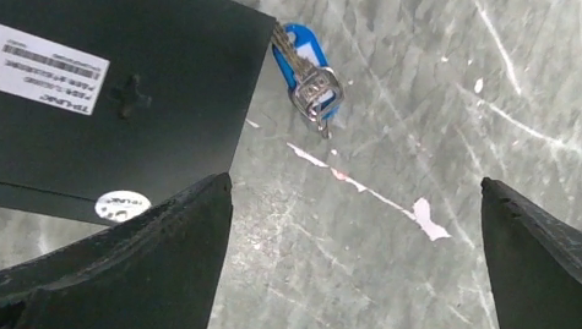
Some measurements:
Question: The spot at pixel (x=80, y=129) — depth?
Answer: About 0.208 meters.

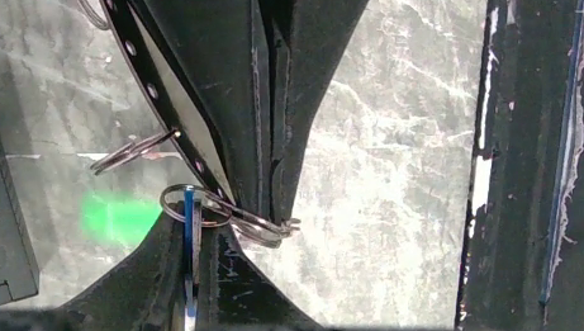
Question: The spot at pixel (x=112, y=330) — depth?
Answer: About 0.068 meters.

